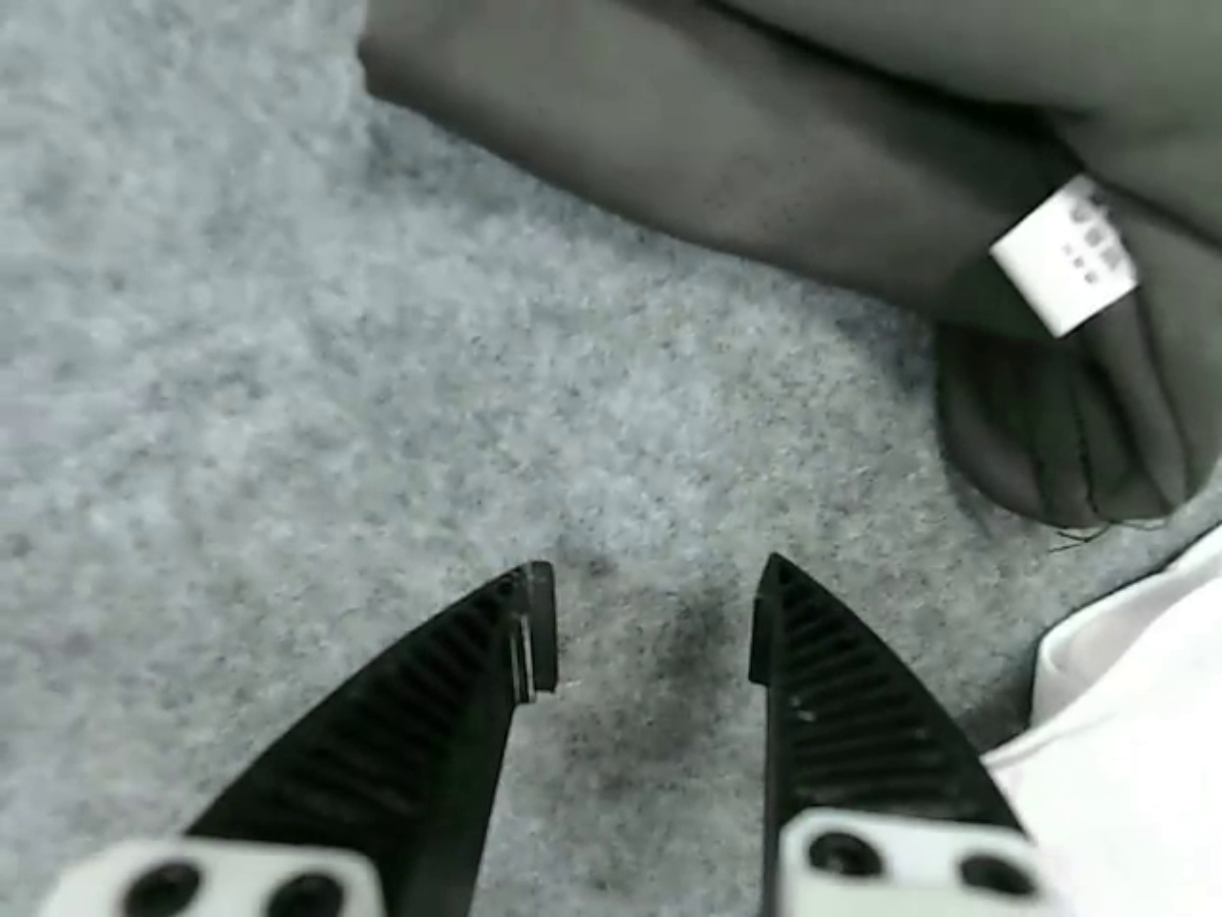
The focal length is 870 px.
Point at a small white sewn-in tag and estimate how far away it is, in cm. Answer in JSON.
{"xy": [1064, 255], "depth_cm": 10.2}
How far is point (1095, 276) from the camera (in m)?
0.102
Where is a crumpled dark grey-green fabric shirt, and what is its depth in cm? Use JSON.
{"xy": [764, 134], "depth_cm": 10.4}
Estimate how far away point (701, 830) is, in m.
0.147
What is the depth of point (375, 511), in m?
0.123
